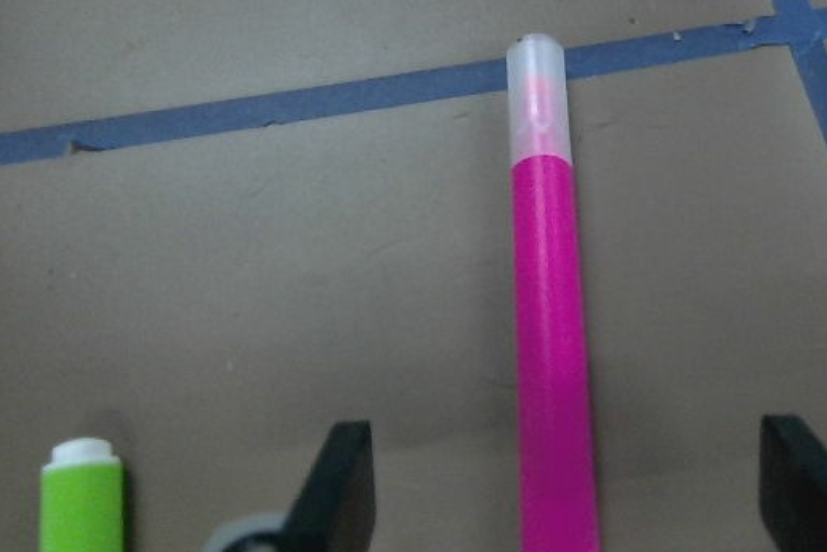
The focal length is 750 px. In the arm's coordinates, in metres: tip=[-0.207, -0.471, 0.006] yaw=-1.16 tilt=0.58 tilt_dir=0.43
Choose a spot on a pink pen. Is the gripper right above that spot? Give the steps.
Pink pen: at (556, 450)
Where the gripper would land: (562, 446)
Offset right in the image: about -0.002 m
Offset up in the image: about -0.001 m
Image right, in the arm's axes = (cos(yaw), sin(yaw)) = (cos(-1.16), sin(-1.16)) = (0.399, -0.917)
Image up, in the arm's axes = (-sin(yaw), cos(yaw)) = (0.917, 0.399)
Move = offset right * image right + offset up * image up = -0.002 * (0.399, -0.917) + (-0.001) * (0.917, 0.399) = (-0.002, 0.001) m
New position = tip + move = (-0.207, -0.471) + (-0.002, 0.001) = (-0.209, -0.470) m
Distance to move = sqrt((-0.002)^2 + 0.001^2) = 0.002 m
Lined up (within 0.02 m)? 0.002 < 0.02, so yes
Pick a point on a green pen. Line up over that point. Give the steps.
Green pen: at (82, 478)
Where the gripper would land: (562, 446)
Offset right in the image: about -0.103 m
Offset up in the image: about -0.005 m
Image right, in the arm's axes = (cos(yaw), sin(yaw)) = (cos(-1.16), sin(-1.16)) = (0.399, -0.917)
Image up, in the arm's axes = (-sin(yaw), cos(yaw)) = (0.917, 0.399)
Move = offset right * image right + offset up * image up = -0.103 * (0.399, -0.917) + (-0.005) * (0.917, 0.399) = (-0.046, 0.092) m
New position = tip + move = (-0.207, -0.471) + (-0.046, 0.092) = (-0.253, -0.379) m
Distance to move = sqrt((-0.046)^2 + 0.092^2) = 0.103 m
Lined up before the move (within 0.02 m)? 0.103 >= 0.02, so no
